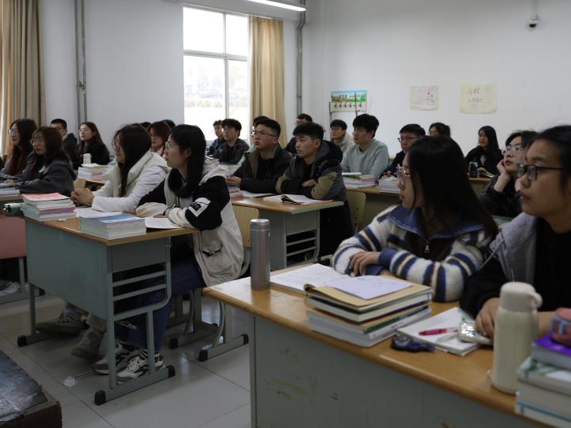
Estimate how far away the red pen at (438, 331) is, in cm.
133.5
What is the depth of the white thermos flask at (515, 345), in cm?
102.7
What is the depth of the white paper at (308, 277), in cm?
183.3
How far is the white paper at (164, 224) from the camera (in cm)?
267.2
